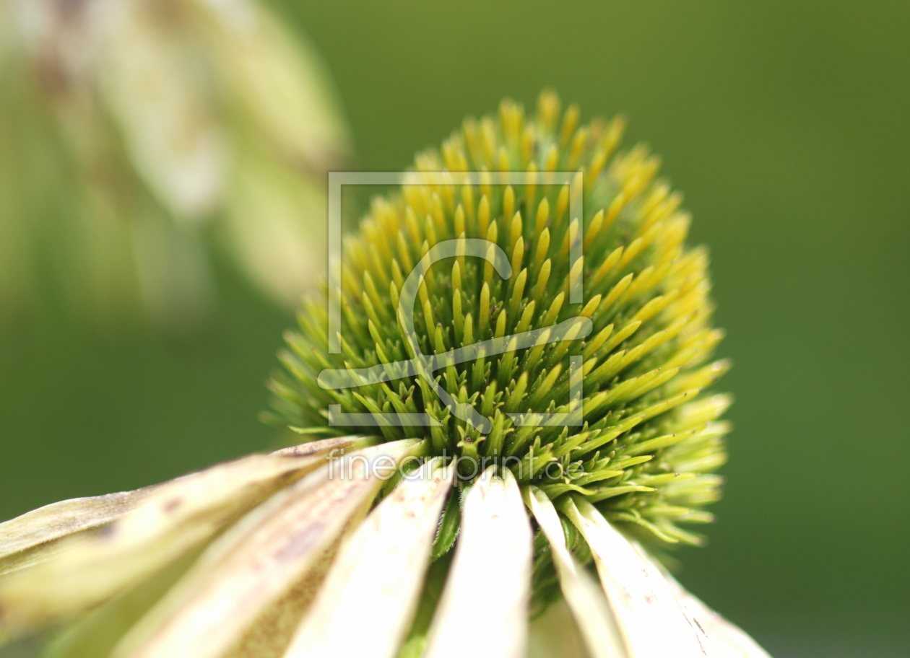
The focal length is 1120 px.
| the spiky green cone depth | 7.6 cm |
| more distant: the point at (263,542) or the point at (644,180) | The point at (644,180) |
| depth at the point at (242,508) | 6.5 cm |
